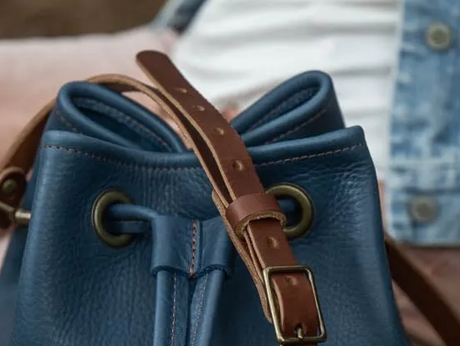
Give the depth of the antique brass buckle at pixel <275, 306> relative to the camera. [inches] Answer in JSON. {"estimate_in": 36.1}
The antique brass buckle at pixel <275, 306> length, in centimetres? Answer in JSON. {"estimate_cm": 3.4}
